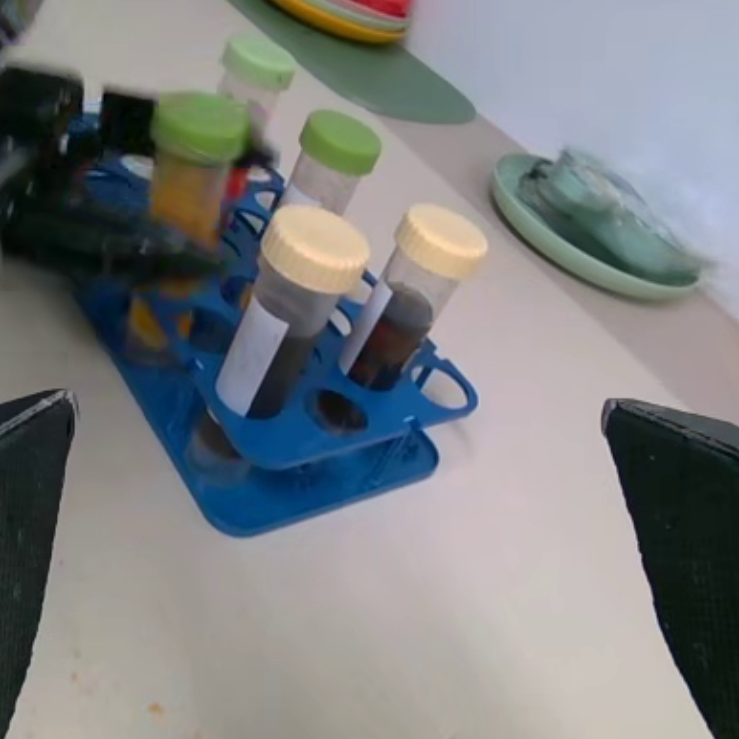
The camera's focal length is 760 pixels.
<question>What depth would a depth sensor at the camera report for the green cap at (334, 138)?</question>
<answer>That's 0.325 metres.</answer>
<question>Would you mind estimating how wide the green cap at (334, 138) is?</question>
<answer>Just about 0.034 metres.</answer>
